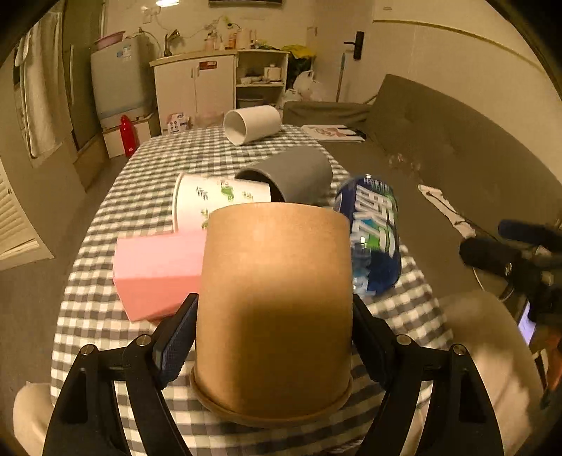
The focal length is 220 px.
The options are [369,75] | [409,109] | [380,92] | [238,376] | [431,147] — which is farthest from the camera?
[369,75]

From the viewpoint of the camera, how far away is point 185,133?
0.440 m

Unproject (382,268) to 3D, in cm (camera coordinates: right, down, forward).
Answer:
(8.0, 2.1, 14.3)

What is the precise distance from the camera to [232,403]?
6.4 centimetres

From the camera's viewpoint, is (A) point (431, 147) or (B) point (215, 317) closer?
(B) point (215, 317)

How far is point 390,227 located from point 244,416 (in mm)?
151

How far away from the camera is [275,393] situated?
0.208ft

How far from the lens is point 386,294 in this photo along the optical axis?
0.178m

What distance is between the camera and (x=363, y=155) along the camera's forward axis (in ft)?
2.891

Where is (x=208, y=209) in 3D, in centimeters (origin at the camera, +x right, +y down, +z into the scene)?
(-5.1, -2.4, 16.5)

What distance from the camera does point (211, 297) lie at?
7.8 cm

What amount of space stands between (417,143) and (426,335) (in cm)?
100.7

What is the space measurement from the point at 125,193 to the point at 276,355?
0.317 metres

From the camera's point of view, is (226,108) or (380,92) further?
(226,108)

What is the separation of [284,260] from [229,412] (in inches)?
2.53

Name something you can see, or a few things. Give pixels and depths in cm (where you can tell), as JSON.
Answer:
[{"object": "checked tablecloth", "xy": [147, 175], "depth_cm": 30.3}, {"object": "grey cup", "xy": [298, 175], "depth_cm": 19.7}, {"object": "printed white paper cup", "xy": [214, 203]}, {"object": "pink cup", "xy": [158, 274], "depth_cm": 11.9}, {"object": "brown paper cup", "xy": [277, 305], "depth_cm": 7.0}]

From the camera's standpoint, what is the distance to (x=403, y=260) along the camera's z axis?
0.669 feet

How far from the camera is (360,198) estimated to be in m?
0.169
